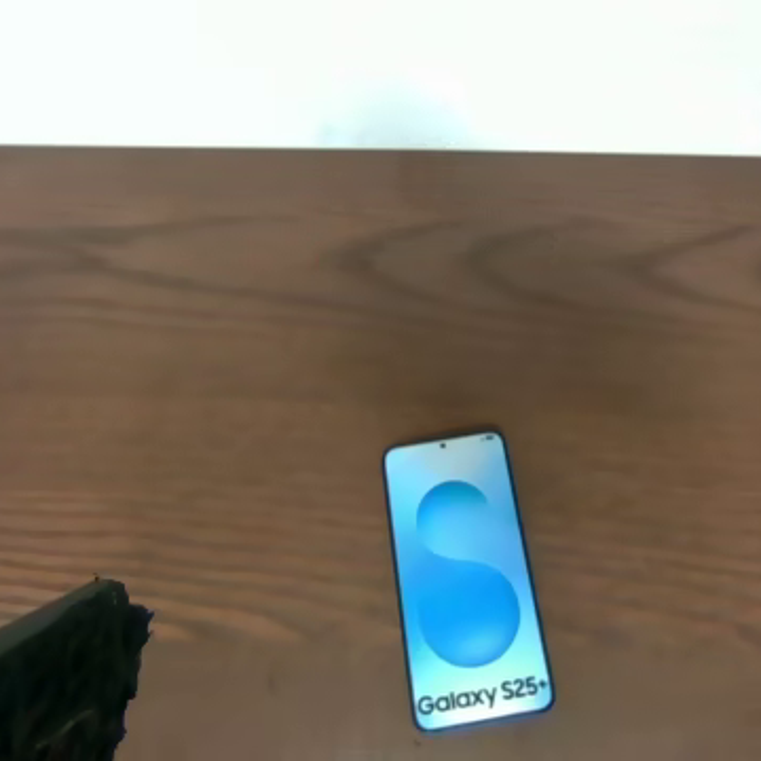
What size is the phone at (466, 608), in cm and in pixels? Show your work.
Actual size: about 15.6 cm
Opposite edges: (436, 439), (486, 720)
Apparent size = sqrt((486 - 436)^2 + (720 - 439)^2) = 285 px
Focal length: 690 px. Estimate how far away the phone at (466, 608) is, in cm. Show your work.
Distance from the camera = focal length * actual size / apparent size = 690 * 15.6 / 285 = 37.8 cm
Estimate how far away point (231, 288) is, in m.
0.470
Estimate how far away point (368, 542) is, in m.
0.399
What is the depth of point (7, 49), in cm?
45.2
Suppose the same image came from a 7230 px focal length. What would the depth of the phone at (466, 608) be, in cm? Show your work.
Distance from the camera = focal length * actual size / apparent size = 7230 * 15.6 / 285 = 395.7 cm
